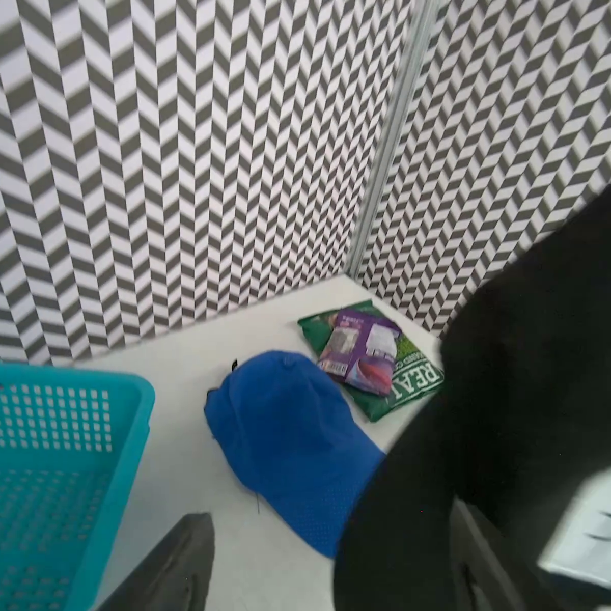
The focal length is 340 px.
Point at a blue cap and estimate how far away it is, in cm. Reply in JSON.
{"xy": [301, 454], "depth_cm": 40.8}
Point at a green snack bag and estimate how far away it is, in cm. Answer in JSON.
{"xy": [417, 380], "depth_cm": 57.3}
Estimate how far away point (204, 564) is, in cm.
8.6
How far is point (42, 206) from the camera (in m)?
0.406
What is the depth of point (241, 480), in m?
0.413
